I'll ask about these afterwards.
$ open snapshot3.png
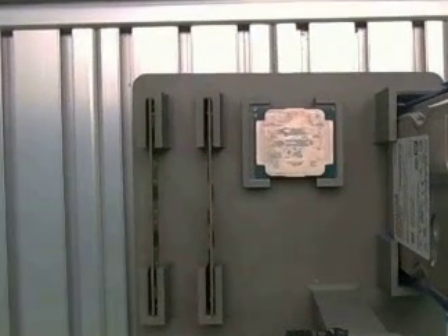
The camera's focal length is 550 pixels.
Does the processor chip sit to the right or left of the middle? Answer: right
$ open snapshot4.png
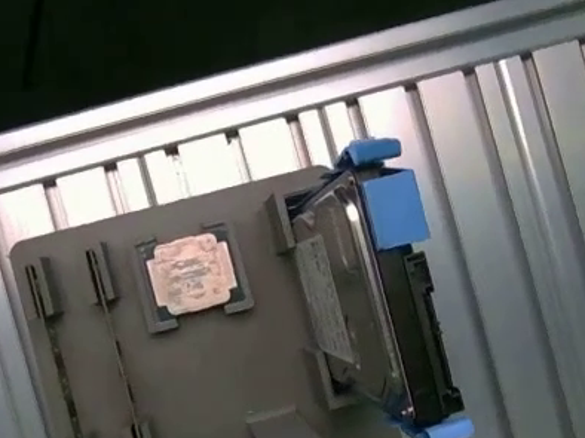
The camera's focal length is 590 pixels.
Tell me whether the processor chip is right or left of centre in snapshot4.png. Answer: left
